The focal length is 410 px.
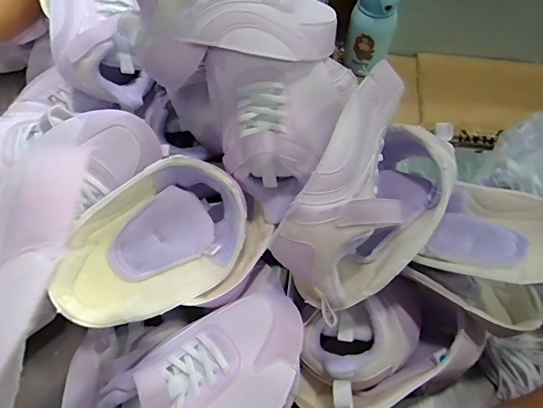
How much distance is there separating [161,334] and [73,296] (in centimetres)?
10.2

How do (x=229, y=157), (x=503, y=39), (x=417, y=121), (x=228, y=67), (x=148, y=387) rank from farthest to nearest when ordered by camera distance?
(x=503, y=39) → (x=417, y=121) → (x=229, y=157) → (x=228, y=67) → (x=148, y=387)

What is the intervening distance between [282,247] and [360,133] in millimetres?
129

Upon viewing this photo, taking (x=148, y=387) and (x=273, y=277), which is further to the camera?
(x=273, y=277)

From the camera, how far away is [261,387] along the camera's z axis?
36.7 cm

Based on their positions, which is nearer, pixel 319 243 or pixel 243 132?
pixel 319 243

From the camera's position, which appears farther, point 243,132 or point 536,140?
point 536,140

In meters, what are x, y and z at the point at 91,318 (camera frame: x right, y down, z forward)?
(-0.179, 0.114, 0.409)

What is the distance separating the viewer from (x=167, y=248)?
47.5 centimetres

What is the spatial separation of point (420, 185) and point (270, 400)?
268 mm

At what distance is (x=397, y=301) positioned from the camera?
47.3 centimetres

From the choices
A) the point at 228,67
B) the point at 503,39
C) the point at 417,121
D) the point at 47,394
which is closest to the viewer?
the point at 228,67

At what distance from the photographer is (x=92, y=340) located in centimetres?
47.2

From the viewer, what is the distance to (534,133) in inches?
21.35

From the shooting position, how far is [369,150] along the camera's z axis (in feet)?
1.27

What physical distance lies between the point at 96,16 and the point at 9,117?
0.557 feet

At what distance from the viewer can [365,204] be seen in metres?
0.37

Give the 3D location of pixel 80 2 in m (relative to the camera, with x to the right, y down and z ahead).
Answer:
(-0.248, -0.260, 0.532)

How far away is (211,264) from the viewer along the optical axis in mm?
483

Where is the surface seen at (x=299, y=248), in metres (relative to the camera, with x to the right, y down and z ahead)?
(0.026, 0.041, 0.376)

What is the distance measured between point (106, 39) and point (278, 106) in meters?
0.24

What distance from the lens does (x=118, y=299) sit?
431 millimetres

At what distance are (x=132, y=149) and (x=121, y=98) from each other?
0.11m
